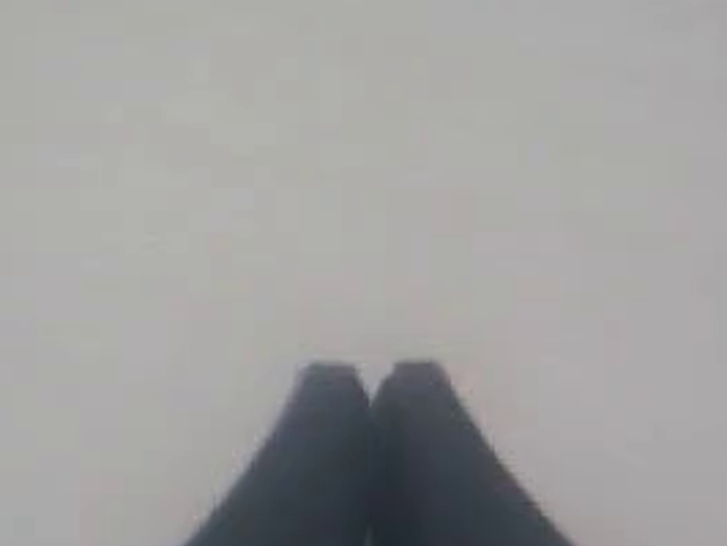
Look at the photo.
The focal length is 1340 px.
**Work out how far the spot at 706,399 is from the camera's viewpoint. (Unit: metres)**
0.395 m

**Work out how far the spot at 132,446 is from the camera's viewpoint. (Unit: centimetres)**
34.6 cm

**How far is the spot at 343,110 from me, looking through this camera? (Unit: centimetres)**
47.8 cm

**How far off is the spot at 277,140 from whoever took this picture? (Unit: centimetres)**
45.6 cm

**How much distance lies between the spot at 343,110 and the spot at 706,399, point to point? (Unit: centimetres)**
16.4 cm

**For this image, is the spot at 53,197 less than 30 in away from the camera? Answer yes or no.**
Yes

